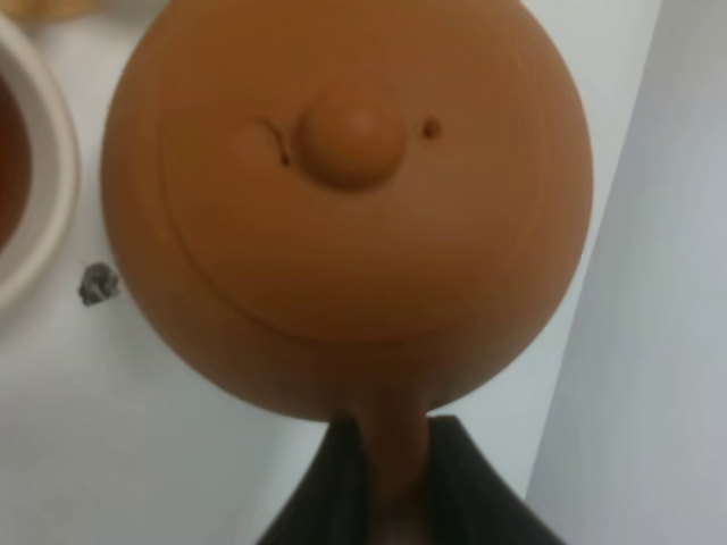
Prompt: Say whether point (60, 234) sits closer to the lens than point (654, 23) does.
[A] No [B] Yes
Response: B

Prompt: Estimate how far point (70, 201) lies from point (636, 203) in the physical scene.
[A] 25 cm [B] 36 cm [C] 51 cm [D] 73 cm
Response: B

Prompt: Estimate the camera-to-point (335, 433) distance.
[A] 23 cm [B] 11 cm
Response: B

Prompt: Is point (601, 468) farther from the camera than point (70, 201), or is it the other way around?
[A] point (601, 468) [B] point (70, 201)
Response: A

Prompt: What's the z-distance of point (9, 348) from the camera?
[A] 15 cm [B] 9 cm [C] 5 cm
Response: A

